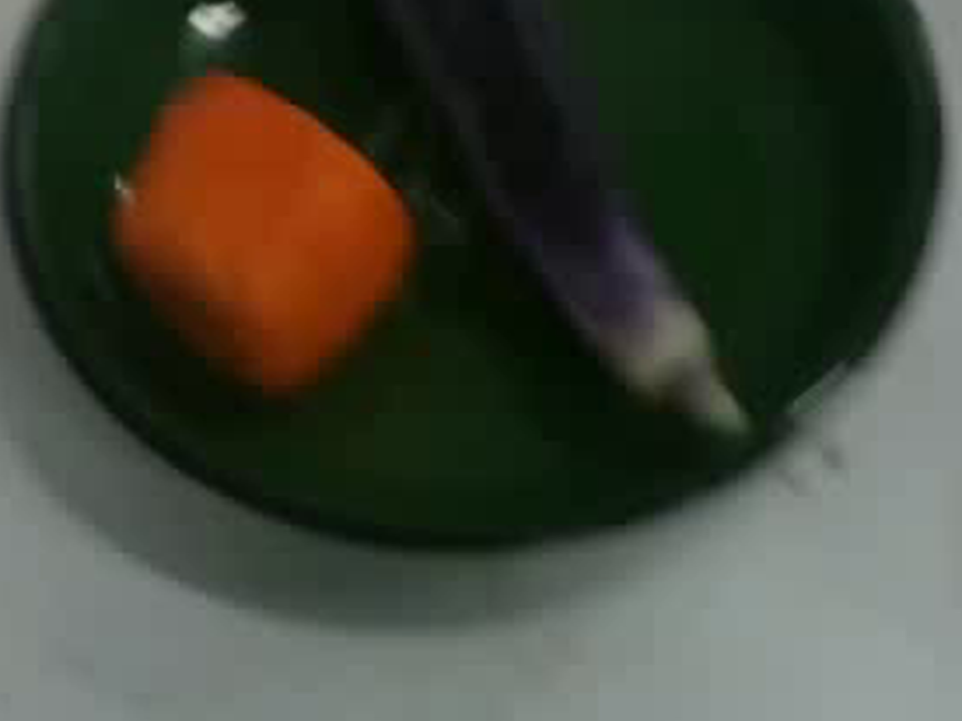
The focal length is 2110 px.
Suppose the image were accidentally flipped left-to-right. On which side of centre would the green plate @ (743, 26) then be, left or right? Left.
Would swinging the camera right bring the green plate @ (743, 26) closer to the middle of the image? Yes.
